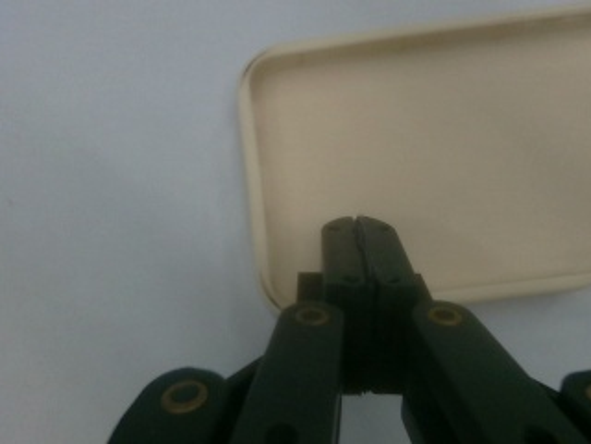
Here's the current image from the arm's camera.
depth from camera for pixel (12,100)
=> Roughly 13.5 centimetres from the viewpoint.
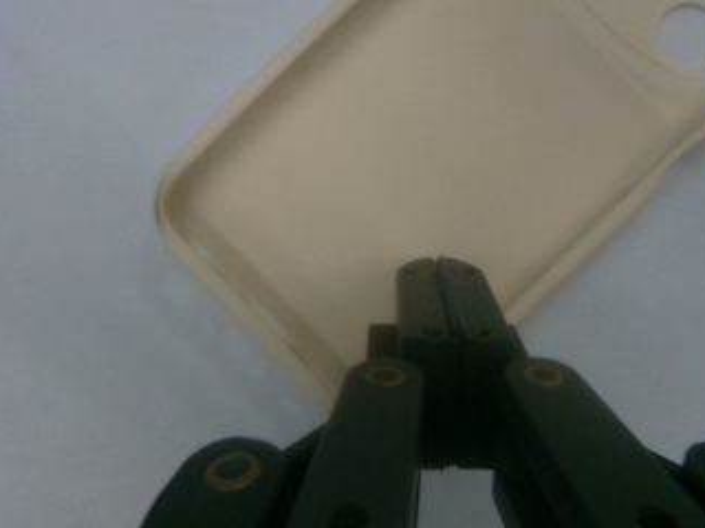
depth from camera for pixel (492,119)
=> Roughly 9.8 centimetres from the viewpoint.
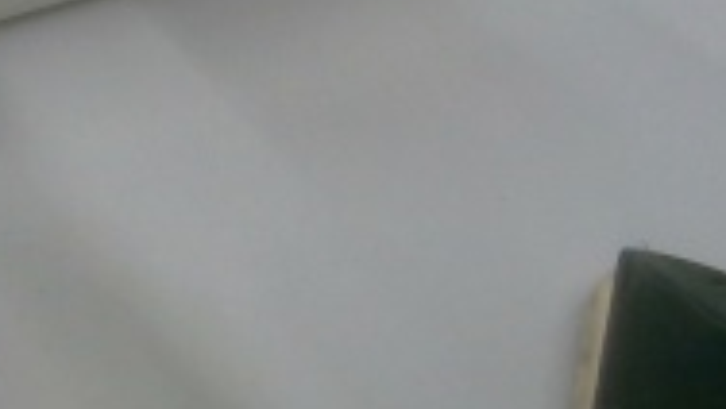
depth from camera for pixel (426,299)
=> Roughly 24.3 centimetres from the viewpoint.
